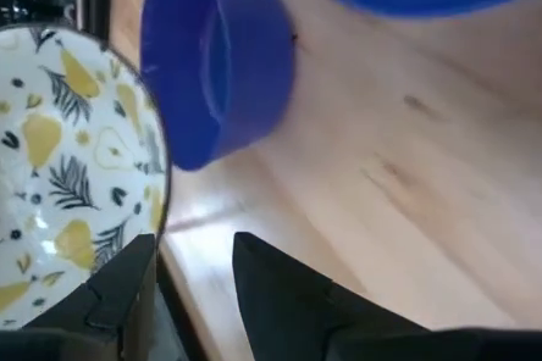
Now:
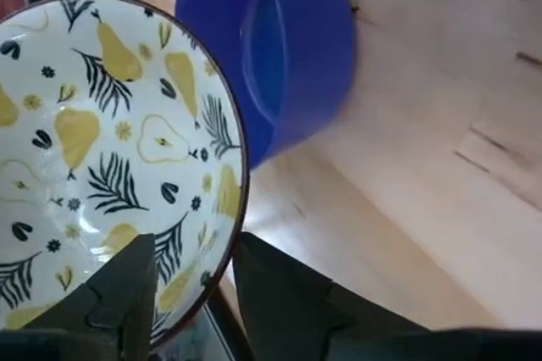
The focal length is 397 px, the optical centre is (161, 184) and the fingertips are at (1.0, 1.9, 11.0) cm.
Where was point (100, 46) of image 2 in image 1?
[63, 67]
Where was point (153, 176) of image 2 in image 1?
[105, 180]
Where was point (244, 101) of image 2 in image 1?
[200, 110]
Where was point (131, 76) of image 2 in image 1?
[90, 93]
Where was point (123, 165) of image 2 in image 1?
[81, 168]
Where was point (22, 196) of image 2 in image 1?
out of view
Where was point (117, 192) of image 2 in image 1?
[74, 191]
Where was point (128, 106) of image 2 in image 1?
[88, 118]
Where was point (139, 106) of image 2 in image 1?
[97, 119]
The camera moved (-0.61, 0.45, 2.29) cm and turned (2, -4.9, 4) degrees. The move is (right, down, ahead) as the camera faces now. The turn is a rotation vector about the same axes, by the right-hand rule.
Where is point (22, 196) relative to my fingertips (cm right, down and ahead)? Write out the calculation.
Same point in image 1: out of view, so can't triangulate
Estimated depth ≈ 17.1 cm
Right of the camera = (x - centre x) * depth / focal length = (22 - 161) * 17.1 / 397 = -6.0 cm
Down from the camera = (y - centre y) * depth / focal length = (196 - 184) * 17.1 / 397 = 0.5 cm
From the fingertips = (right, down, depth) - fingertips = (-6.0, 0.5, 17.1) - (1.0, 1.9, 11.0) = (-7.0, -1.4, 6.1) cm
Between the fingers? no
